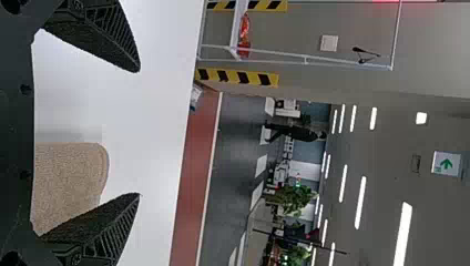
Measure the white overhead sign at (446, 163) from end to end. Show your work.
Physical span ≈ 22.7 cm
Edge pixels: (444, 175), (448, 153)
Apparent span = √((448 − 444)² + (175 − 153)²) = 22 px
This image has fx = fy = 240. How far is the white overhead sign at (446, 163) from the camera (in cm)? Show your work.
Depth = focal length × physical span ÷ apparent span = 240 × 22.7 ÷ 22 = 247.6 cm
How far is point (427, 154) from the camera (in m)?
3.155
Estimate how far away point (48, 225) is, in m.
0.229
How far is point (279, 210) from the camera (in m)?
8.996
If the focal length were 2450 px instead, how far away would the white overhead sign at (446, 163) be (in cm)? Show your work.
Depth = focal length × physical span ÷ apparent span = 2450 × 22.7 ÷ 22 = 2528.0 cm
